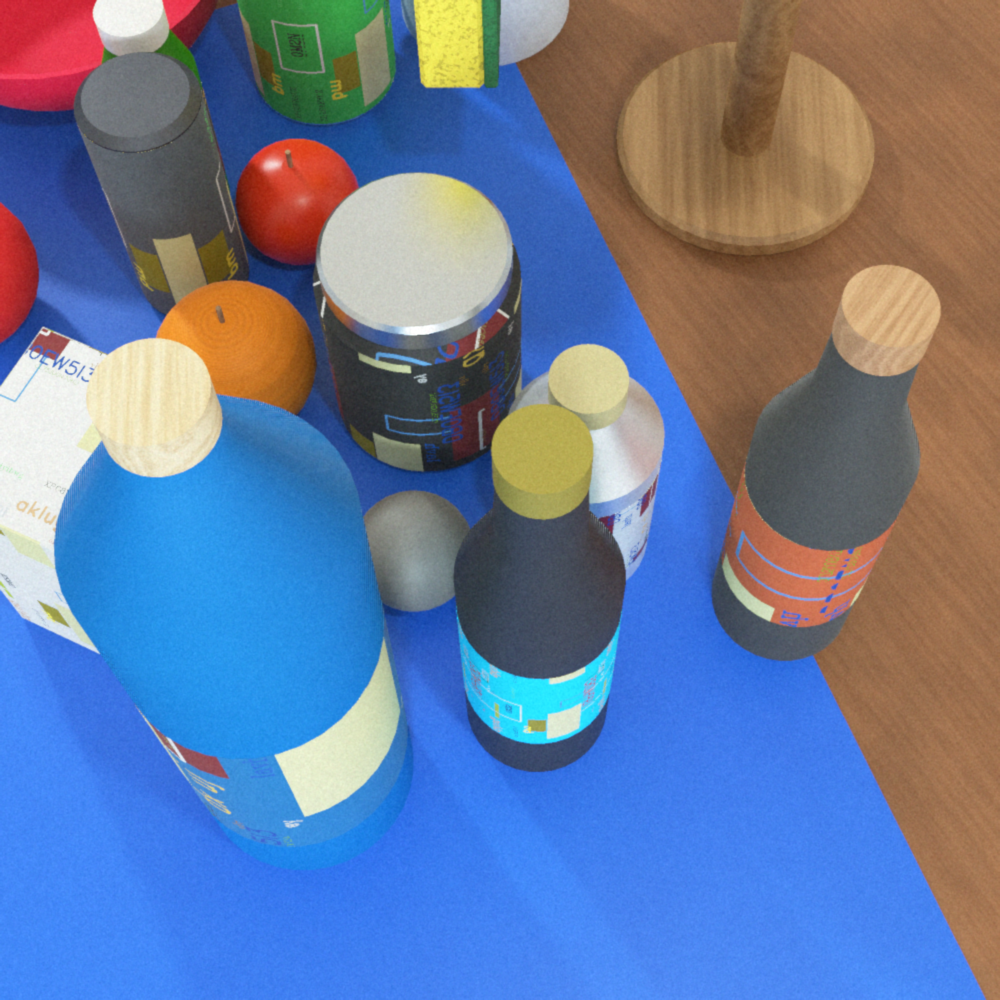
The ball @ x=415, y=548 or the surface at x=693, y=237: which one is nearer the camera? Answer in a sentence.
The ball @ x=415, y=548 is the nearer one.
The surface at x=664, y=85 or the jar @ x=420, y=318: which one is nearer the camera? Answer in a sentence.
The jar @ x=420, y=318 is the nearer one.
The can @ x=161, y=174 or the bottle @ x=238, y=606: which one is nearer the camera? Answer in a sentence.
The bottle is the nearer one.
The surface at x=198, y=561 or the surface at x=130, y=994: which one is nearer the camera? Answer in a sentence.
The surface at x=198, y=561 is the nearer one.
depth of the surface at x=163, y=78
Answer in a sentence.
It's about 644 mm away.
